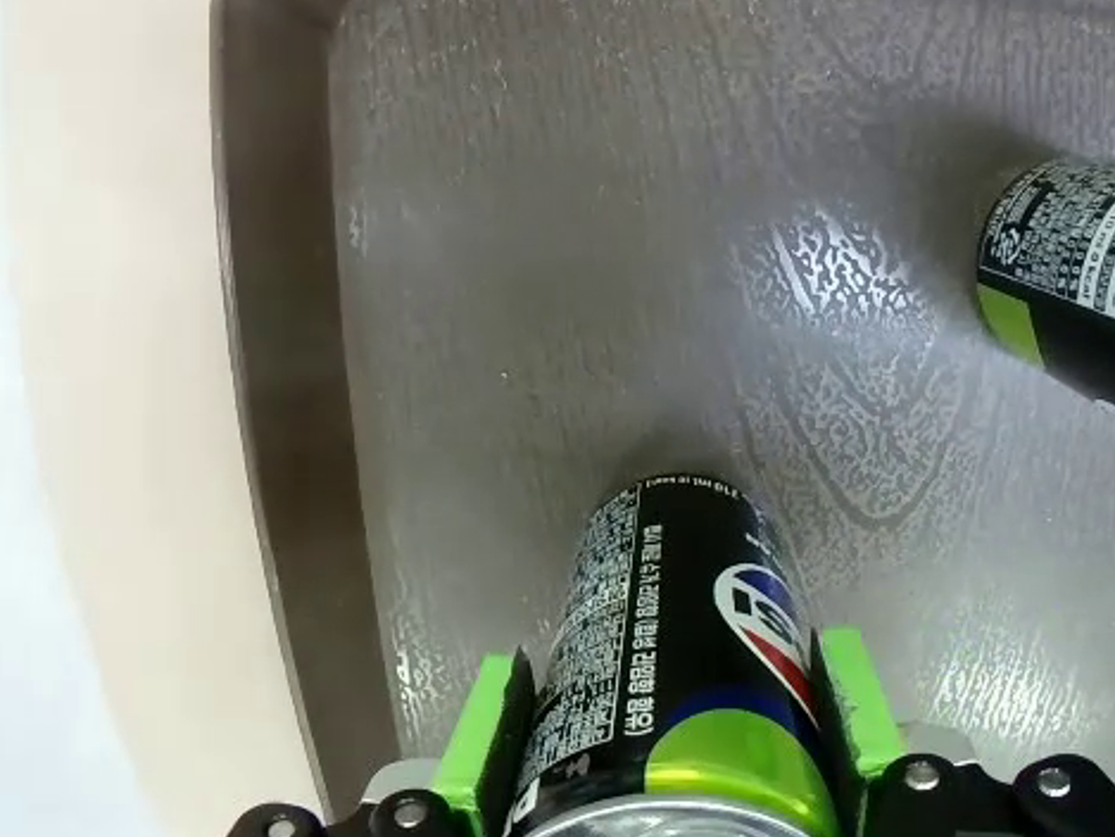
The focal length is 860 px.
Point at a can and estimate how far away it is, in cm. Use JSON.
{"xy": [671, 831], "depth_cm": 9.6}
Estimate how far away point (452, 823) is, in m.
0.095
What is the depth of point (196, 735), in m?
0.251
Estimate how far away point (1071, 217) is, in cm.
14.5
